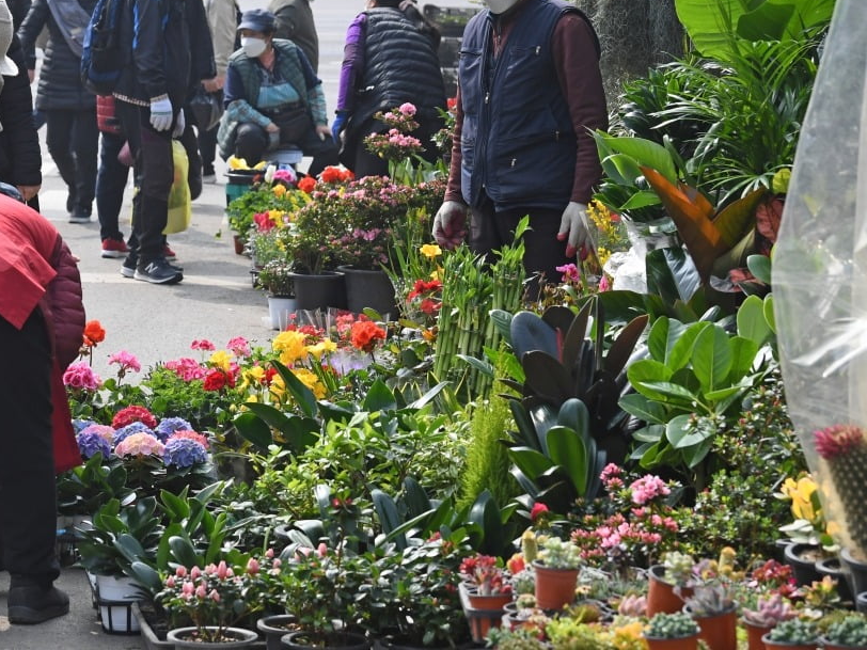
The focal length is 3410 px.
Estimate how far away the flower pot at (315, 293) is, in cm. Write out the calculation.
Opposite edges: (292, 290), (345, 290)
True size ≈ 27.5 cm
Size in the image = 345 - 292 = 53 px
Distance = focal length · true size / size in the image = 3410 · 27.5 / 53 = 1769.3 cm
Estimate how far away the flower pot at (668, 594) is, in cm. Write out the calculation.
Opposite edges: (659, 564), (659, 613)
True size ≈ 10.9 cm
Size in the image = 613 - 564 = 49 px
Distance = focal length · true size / size in the image = 3410 · 10.9 / 49 = 758.6 cm
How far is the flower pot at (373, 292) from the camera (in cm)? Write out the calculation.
Opposite edges: (345, 292), (394, 292)
True size ≈ 25.5 cm
Size in the image = 394 - 345 = 49 px
Distance = focal length · true size / size in the image = 3410 · 25.5 / 49 = 1774.6 cm
